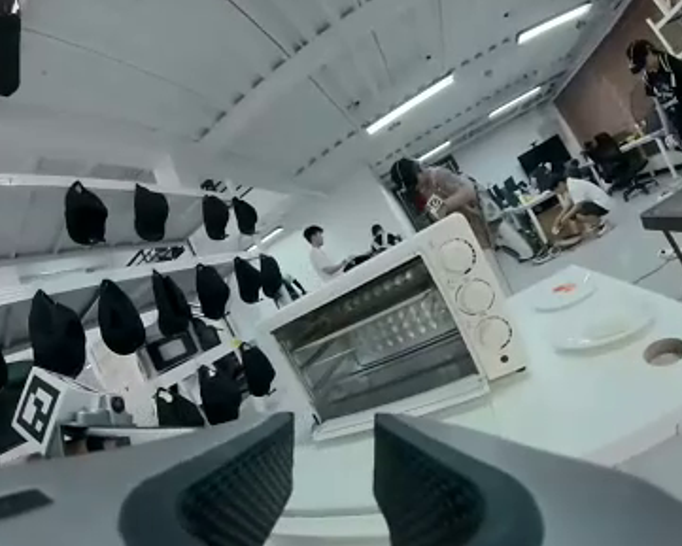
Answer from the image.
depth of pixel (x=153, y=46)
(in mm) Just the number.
1327
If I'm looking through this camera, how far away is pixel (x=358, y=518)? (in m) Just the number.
0.285
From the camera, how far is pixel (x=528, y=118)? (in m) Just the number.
4.386
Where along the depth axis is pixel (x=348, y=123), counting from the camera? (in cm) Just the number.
362.2
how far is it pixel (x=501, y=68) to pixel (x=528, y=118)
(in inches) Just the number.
47.8
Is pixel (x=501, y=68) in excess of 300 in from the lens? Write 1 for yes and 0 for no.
0
